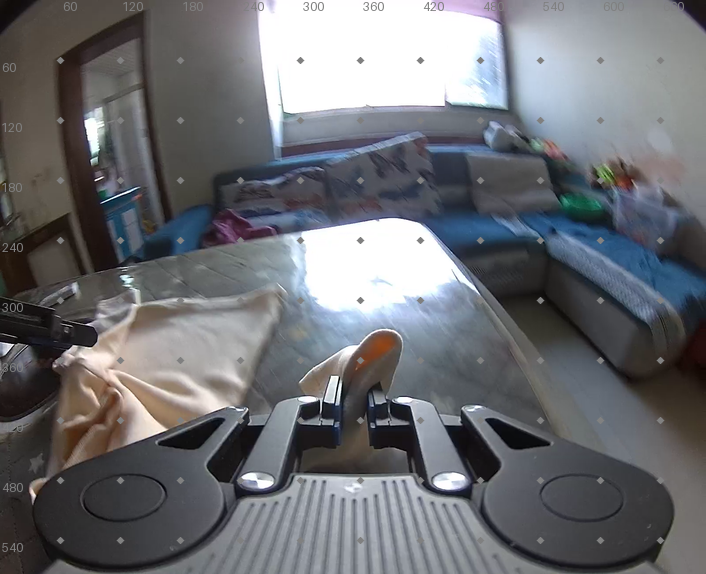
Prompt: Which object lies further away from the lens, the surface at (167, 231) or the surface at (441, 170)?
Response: The surface at (441, 170)

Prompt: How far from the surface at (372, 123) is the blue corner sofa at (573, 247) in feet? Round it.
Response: 6 feet

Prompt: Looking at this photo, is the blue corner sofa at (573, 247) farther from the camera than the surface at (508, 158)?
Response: No

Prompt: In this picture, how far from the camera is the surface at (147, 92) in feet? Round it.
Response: 5 feet

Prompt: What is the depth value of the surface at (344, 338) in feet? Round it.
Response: 1 foot

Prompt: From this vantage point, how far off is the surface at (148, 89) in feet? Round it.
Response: 5 feet

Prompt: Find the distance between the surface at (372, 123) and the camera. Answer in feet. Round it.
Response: 8 feet

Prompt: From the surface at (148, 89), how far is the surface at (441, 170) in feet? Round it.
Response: 6 feet

